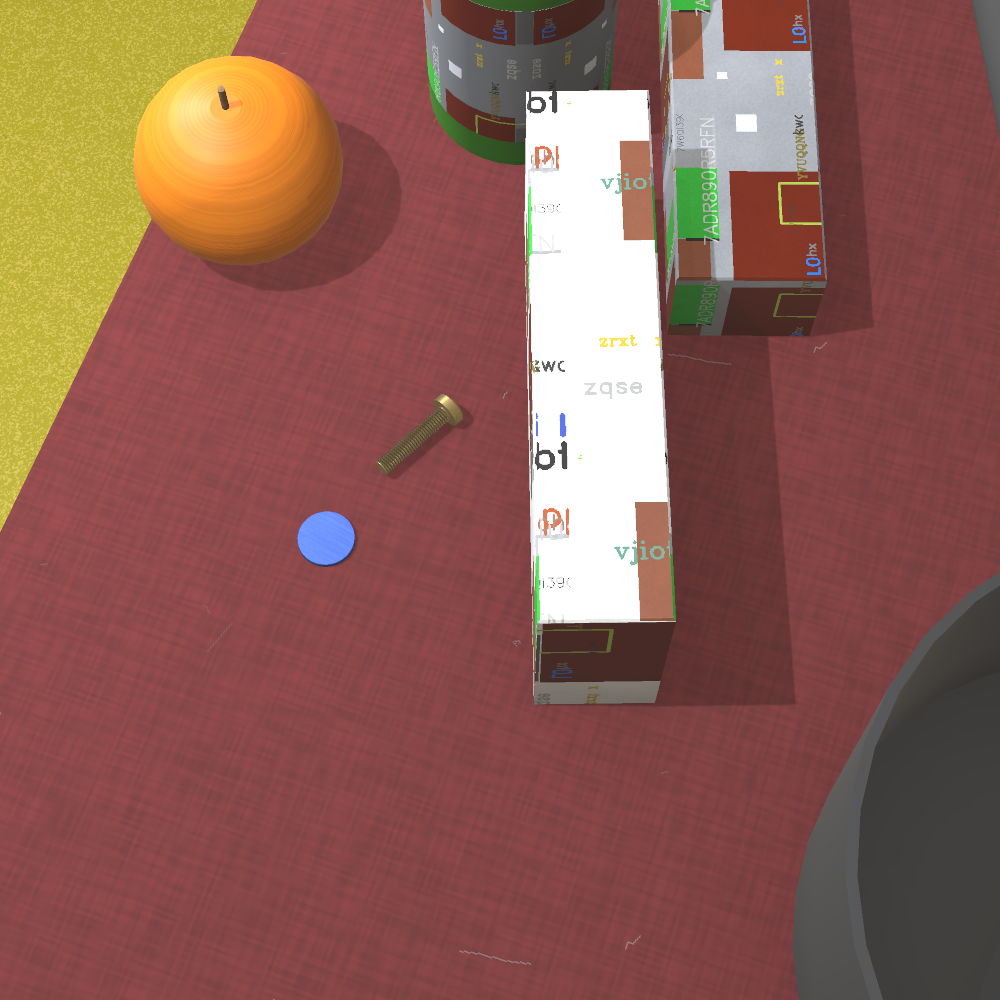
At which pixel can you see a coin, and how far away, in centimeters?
(326, 539), 61.8 centimeters

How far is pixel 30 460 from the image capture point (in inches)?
61.90

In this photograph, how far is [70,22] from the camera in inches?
68.72

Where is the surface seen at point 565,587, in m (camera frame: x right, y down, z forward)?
(0.019, 0.025, 0.524)

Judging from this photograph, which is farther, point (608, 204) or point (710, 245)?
point (710, 245)

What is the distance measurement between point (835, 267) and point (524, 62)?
13.6cm

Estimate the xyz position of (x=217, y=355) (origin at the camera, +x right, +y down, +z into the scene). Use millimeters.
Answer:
(-100, -51, 647)

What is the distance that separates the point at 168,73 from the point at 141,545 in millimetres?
1194

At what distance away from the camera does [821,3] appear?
0.703m

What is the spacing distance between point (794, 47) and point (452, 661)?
24.8 cm

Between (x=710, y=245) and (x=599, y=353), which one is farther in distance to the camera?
(x=710, y=245)

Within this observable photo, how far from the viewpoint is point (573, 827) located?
0.583 m

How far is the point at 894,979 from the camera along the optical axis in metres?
0.560

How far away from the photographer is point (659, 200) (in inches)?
26.39

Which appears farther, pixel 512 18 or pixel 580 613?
pixel 512 18

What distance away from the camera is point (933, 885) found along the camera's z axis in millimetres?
571

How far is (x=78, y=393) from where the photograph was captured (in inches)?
25.27

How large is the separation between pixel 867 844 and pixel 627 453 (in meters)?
0.149

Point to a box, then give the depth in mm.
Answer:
(595, 401), 546 mm
